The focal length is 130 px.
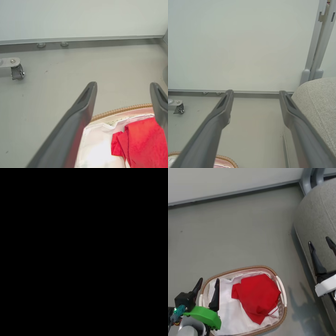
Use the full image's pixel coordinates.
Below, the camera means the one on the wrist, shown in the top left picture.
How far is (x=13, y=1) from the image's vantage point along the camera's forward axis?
0.544 m

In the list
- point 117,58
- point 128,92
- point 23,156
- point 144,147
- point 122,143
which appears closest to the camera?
point 144,147

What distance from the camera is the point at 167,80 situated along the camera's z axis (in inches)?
23.42

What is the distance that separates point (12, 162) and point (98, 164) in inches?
10.27

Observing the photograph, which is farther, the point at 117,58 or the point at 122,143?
the point at 117,58

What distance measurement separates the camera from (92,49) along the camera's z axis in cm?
75.7

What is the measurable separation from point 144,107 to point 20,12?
573mm

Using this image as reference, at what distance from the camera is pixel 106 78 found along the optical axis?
626 millimetres

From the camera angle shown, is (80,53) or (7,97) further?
(80,53)

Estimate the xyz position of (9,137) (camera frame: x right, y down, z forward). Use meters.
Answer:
(-0.237, 0.176, 0.490)

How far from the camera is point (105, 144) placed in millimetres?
392

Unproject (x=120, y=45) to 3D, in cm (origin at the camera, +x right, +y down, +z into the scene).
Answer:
(21.6, -23.7, 78.2)

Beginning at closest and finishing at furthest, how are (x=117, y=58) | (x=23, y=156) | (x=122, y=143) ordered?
(x=122, y=143) → (x=23, y=156) → (x=117, y=58)

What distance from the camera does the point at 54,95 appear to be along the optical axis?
1.911ft

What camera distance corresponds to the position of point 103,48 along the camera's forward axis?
76.3 cm

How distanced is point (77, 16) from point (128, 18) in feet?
0.769

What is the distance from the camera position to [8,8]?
56.1 cm

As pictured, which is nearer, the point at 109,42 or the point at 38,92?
the point at 38,92

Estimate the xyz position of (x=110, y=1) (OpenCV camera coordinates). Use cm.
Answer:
(10.8, -34.7, 55.4)

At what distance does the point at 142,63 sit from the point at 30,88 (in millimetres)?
553

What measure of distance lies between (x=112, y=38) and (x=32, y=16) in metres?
0.365

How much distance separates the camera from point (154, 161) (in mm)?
269

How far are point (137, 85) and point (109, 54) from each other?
9.70 inches
